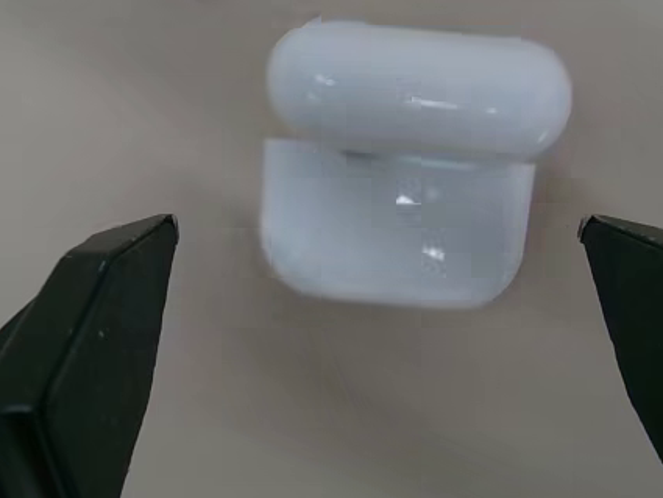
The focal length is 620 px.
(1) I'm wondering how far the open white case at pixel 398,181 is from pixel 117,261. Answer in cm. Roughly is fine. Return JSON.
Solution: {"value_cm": 5}
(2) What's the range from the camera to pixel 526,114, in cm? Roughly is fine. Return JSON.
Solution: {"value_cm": 9}
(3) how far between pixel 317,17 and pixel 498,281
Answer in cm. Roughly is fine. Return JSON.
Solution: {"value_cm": 6}
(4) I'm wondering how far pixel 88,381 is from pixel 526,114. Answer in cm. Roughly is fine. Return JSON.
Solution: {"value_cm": 7}
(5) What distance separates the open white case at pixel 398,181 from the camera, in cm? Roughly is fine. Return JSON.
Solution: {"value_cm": 10}
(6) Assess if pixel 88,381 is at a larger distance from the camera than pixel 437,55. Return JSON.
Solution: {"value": false}
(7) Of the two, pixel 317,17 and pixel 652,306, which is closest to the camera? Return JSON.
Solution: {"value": "pixel 652,306"}
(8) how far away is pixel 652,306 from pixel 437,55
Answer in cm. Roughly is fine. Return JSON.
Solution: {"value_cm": 5}
